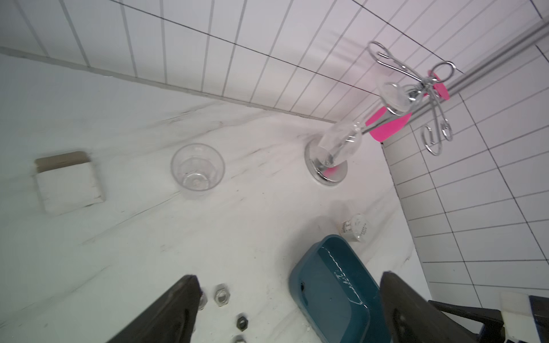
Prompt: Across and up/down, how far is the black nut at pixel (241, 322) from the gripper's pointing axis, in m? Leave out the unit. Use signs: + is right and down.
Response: [-0.073, 0.294]

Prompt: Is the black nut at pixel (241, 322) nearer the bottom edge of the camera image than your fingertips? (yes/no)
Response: Yes.

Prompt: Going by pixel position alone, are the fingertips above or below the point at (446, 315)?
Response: Above.

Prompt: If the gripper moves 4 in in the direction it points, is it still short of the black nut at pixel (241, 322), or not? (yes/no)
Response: Yes.

